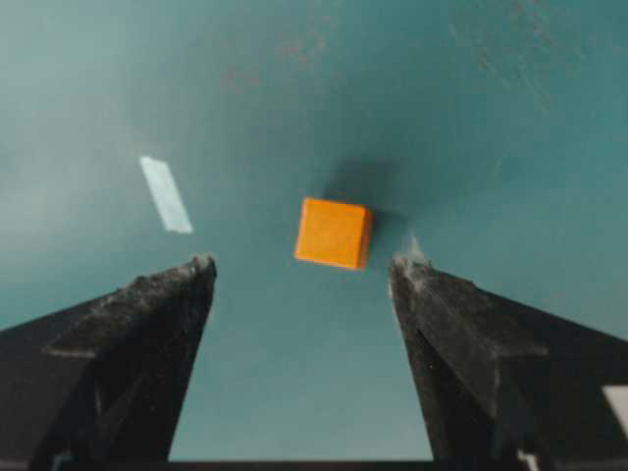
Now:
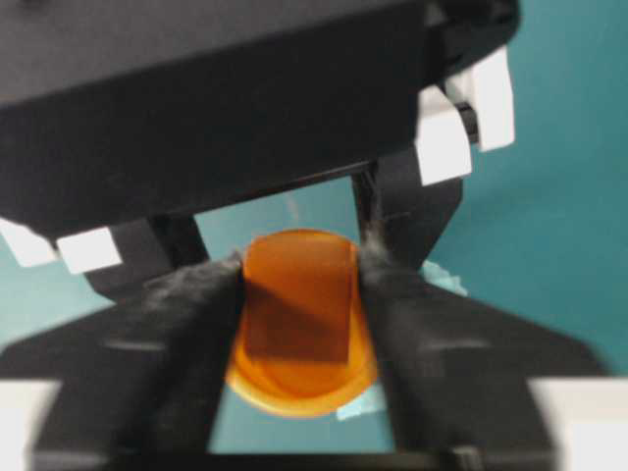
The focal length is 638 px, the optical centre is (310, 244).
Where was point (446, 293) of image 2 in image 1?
on the gripper
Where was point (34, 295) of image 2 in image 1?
out of view
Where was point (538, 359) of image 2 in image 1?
on the gripper
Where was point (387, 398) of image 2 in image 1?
on the gripper
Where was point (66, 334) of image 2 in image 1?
on the gripper
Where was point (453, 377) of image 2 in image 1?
on the gripper
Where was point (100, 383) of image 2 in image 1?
on the gripper
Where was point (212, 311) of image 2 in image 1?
on the gripper
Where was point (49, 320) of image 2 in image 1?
out of view
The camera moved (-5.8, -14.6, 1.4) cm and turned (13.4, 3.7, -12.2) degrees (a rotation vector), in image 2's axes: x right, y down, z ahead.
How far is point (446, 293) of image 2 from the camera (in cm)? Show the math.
Same point in image 1: it moves with the camera, so can't triangulate
Depth by eye ~ 11.8 cm
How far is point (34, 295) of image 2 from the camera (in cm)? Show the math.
Same point in image 1: out of view, so can't triangulate
Depth by eye ~ 33.7 cm
